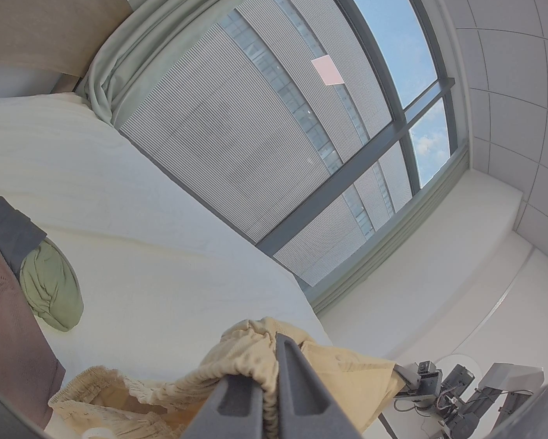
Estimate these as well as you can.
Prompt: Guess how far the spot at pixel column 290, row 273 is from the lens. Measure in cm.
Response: 171.2 centimetres

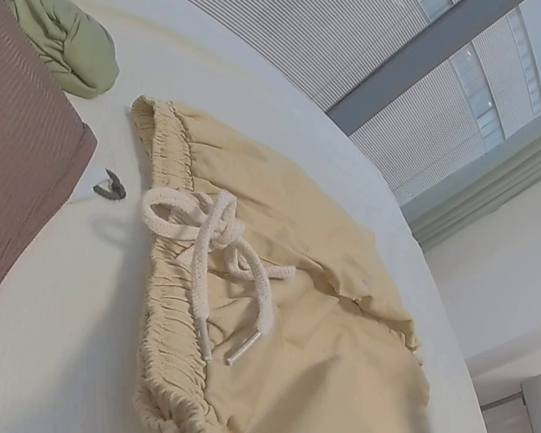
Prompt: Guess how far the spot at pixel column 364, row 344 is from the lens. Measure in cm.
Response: 30.3 centimetres

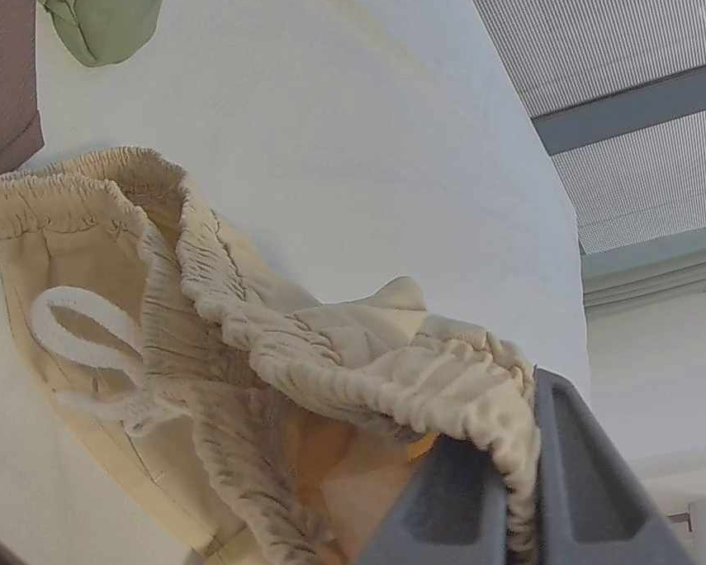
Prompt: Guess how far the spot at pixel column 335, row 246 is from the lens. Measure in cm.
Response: 41.4 centimetres

